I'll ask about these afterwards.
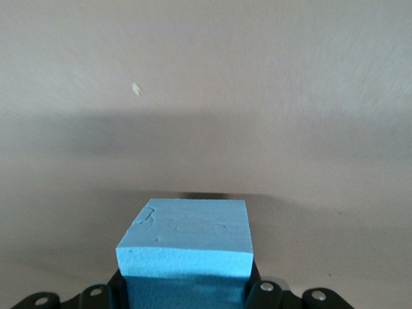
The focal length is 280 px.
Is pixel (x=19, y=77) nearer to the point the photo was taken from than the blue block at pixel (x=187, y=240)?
no
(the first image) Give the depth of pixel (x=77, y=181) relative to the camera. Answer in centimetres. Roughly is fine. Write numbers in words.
twenty-one centimetres
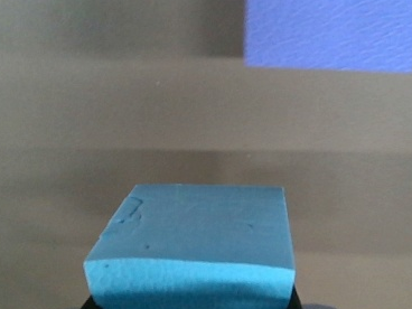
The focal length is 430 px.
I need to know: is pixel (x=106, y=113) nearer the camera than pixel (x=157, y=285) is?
no
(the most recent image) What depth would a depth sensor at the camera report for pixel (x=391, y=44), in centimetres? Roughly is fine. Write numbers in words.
fourteen centimetres
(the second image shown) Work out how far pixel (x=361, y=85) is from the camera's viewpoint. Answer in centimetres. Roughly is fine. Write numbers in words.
twenty-one centimetres
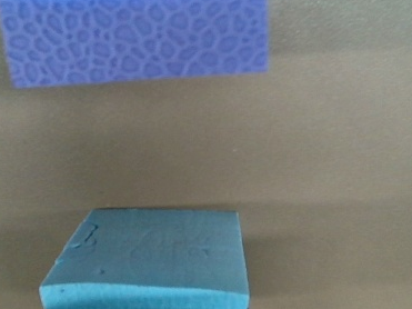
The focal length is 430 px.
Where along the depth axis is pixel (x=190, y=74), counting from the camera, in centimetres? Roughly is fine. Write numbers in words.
ten centimetres
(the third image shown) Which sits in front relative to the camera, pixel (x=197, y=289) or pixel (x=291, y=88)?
pixel (x=197, y=289)
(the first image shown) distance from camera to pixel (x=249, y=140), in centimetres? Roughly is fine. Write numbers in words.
nineteen centimetres
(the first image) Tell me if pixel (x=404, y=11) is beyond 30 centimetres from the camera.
no
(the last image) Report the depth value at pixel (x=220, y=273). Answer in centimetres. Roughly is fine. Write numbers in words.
thirteen centimetres
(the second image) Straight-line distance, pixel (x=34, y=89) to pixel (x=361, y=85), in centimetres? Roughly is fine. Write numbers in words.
seventeen centimetres
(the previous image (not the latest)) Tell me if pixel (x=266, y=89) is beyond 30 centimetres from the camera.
no
